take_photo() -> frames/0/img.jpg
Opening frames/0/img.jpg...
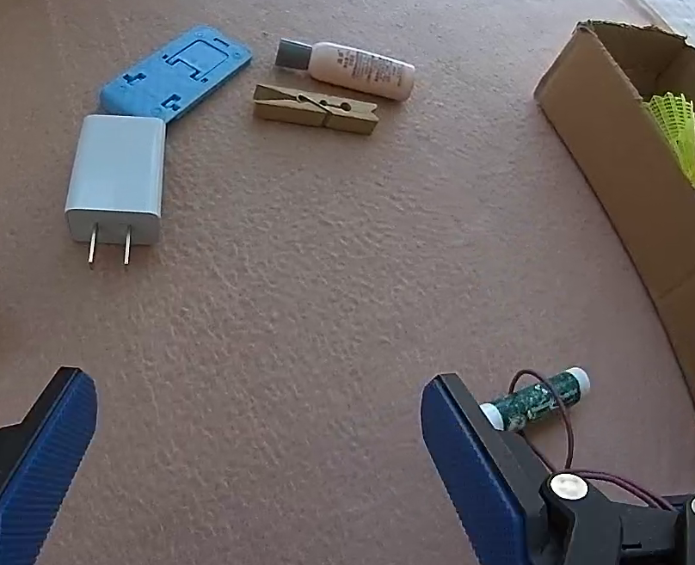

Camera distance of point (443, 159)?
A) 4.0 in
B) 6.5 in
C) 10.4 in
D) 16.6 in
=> C)
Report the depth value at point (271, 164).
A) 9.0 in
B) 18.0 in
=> A)
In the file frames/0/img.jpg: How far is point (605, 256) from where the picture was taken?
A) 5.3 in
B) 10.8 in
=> B)
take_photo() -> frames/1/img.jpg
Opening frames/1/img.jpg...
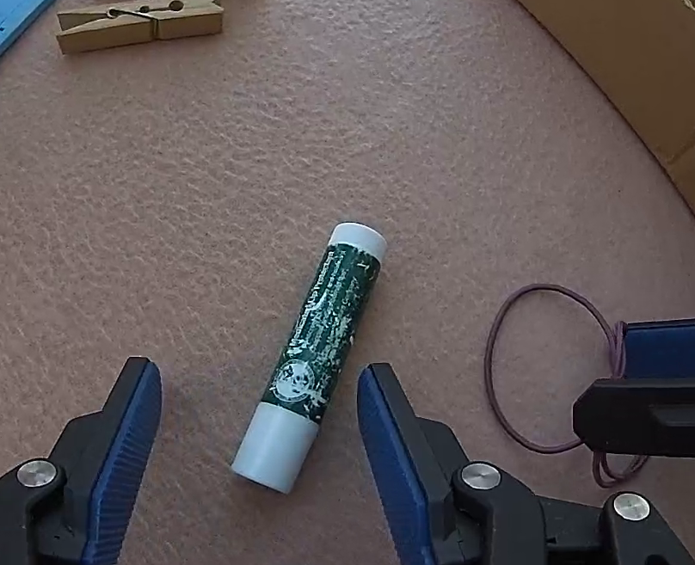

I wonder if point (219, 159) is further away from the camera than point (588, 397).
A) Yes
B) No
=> A)
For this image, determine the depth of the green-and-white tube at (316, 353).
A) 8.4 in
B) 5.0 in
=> B)
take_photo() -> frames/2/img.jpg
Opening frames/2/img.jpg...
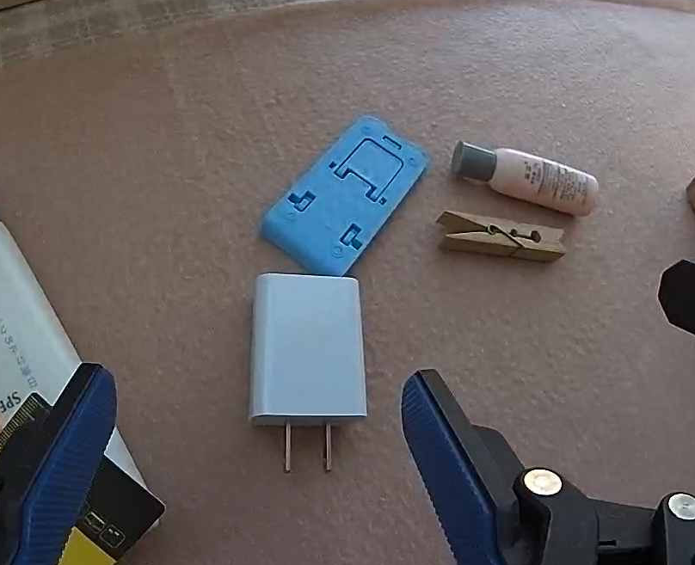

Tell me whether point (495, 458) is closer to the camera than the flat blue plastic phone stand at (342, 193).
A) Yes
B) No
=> A)
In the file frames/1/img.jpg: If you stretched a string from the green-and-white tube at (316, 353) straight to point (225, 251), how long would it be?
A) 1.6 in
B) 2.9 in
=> A)
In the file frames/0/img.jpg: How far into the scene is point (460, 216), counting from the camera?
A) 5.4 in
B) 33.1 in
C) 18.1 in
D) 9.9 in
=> D)
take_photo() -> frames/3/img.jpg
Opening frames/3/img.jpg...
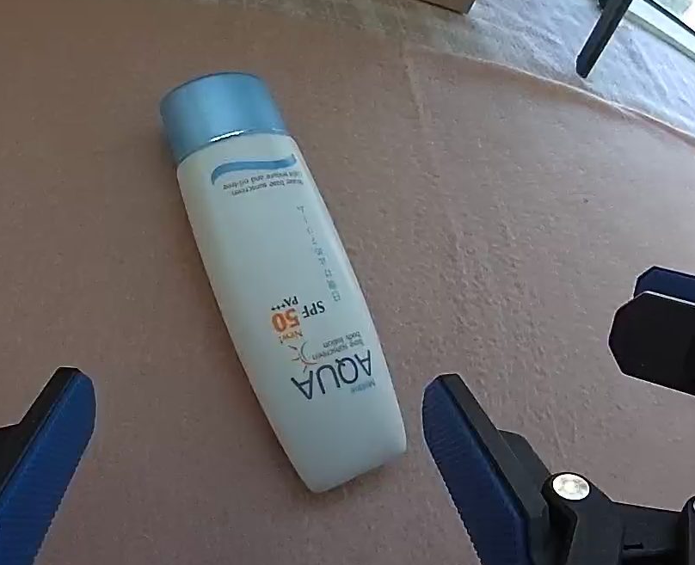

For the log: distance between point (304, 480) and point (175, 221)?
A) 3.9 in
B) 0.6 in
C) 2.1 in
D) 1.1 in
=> A)
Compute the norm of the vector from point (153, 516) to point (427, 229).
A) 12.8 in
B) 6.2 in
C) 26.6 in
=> B)
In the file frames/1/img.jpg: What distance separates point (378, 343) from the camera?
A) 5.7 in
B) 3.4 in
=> A)
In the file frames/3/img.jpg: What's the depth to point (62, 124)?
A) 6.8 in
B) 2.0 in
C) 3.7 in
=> A)
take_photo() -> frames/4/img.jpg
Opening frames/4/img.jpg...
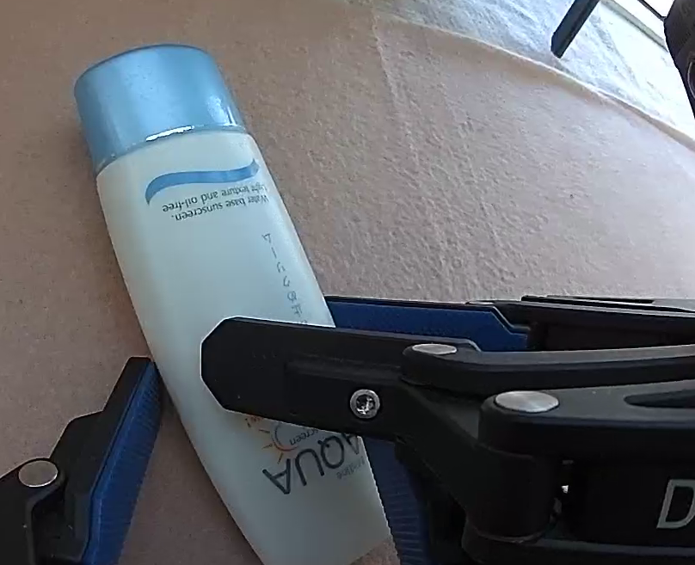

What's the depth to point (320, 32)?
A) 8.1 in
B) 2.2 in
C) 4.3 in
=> A)
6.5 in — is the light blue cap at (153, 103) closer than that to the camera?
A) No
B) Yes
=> B)
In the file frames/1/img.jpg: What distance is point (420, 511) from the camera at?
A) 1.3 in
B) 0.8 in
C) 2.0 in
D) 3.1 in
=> D)
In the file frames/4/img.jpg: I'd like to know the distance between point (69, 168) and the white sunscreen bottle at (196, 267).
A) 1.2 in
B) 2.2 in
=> B)
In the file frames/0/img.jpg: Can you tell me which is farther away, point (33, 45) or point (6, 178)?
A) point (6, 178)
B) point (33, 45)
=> B)
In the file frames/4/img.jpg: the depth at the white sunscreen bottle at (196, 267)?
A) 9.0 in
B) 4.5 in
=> B)
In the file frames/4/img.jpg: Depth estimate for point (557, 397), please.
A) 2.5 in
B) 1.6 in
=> A)
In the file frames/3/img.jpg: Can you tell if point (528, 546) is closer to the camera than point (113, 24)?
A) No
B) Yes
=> B)
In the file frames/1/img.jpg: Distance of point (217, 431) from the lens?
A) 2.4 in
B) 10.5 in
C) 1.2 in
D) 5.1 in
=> D)
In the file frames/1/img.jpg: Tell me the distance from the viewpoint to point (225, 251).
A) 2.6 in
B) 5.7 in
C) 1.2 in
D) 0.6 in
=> B)
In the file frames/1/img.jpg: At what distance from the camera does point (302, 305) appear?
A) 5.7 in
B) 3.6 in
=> A)
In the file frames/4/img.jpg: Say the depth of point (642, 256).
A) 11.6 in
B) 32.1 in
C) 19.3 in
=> A)
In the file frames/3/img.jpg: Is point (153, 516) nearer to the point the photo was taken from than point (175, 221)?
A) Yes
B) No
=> A)
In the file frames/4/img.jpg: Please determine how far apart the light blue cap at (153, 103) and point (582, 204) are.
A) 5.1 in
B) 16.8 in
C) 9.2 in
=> C)
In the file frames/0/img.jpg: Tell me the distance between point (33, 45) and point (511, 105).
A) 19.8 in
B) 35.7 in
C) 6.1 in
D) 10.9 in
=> D)
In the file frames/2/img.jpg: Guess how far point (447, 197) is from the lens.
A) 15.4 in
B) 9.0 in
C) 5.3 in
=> B)
